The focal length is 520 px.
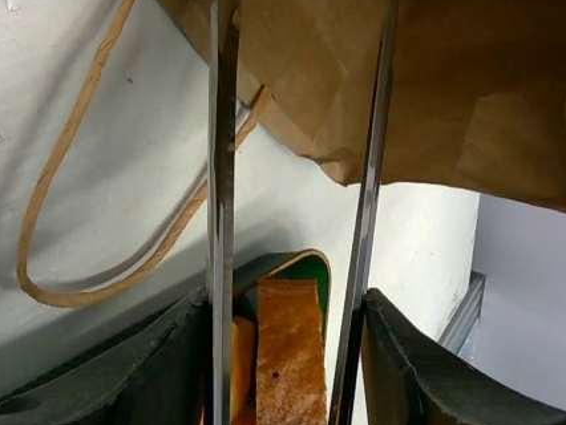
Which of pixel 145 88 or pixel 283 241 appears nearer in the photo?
pixel 145 88

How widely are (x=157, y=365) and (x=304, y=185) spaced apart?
0.610ft

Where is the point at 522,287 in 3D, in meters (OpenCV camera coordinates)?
(0.322, 0.101, 0.674)

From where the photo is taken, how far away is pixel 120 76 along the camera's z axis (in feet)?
0.536

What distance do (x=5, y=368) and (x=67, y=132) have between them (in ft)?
0.239

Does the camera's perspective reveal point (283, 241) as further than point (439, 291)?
No

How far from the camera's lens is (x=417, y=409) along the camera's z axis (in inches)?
2.95

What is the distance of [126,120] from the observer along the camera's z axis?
170 mm

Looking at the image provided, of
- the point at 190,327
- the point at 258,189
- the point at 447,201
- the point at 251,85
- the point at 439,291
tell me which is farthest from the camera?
the point at 439,291

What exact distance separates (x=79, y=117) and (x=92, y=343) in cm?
7.9

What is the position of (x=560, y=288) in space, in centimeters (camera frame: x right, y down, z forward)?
(35.6, 9.8, 64.0)

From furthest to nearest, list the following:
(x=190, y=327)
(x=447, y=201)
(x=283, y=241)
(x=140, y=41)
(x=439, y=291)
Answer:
(x=439, y=291)
(x=447, y=201)
(x=283, y=241)
(x=140, y=41)
(x=190, y=327)

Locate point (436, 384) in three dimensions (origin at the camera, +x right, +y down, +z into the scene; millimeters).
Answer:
(24, 27, 81)

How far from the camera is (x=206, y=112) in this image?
0.198m

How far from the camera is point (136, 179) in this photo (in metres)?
0.180

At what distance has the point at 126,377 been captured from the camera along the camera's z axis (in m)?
0.085

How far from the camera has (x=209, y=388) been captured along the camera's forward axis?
0.127 metres

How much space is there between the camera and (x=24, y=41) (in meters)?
0.138

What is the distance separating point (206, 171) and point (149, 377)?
5.02 inches

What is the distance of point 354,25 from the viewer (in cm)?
25.1

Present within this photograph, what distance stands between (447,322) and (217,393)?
0.535m

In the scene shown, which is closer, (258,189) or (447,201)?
(258,189)

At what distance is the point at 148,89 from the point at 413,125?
13.7 centimetres
